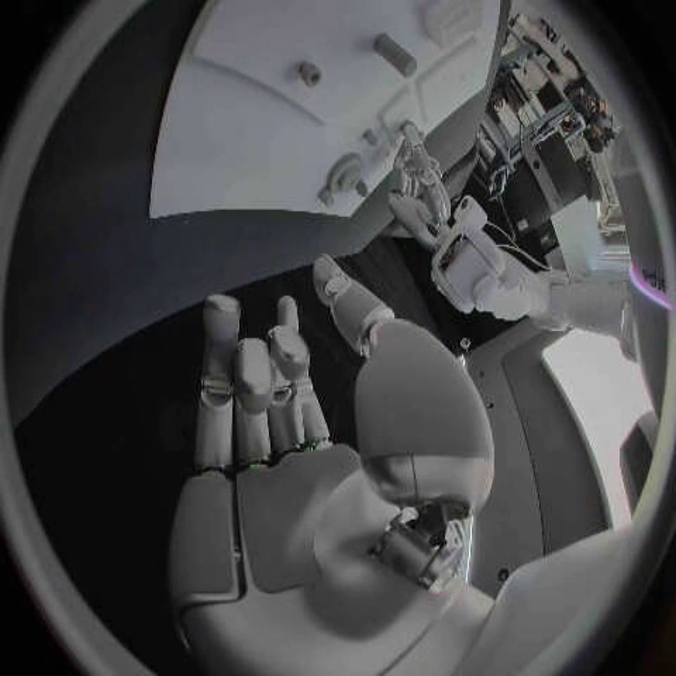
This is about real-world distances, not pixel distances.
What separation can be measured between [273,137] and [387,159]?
253mm

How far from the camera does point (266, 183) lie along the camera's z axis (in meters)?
0.18

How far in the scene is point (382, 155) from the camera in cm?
26.7

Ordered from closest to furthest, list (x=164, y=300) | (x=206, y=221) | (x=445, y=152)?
(x=206, y=221) < (x=164, y=300) < (x=445, y=152)

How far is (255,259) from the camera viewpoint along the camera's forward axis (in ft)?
1.03

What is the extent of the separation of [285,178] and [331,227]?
0.25 meters

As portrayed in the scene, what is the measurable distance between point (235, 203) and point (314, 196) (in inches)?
5.27

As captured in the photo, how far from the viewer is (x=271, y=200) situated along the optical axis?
0.21 m

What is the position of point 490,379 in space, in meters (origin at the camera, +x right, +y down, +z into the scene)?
(2.784, 0.600, 2.636)

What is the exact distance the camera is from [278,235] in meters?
0.30

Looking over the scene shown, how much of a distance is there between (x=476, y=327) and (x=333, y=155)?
4.08m

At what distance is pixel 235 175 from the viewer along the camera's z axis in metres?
0.14

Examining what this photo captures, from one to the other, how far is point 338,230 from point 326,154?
28.0cm

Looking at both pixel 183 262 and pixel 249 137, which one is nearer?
pixel 249 137

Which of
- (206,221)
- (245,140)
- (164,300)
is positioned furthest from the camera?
(164,300)

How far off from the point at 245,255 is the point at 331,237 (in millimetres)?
272

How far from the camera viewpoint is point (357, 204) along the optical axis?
393 millimetres

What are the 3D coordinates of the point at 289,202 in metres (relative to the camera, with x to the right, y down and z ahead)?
(-0.061, -0.153, 0.240)

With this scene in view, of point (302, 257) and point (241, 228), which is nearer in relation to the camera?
point (241, 228)

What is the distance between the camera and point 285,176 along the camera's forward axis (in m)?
0.19

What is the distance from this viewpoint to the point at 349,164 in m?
0.22

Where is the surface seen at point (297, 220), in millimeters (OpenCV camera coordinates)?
(-60, -161, 302)

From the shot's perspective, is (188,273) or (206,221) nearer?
(206,221)
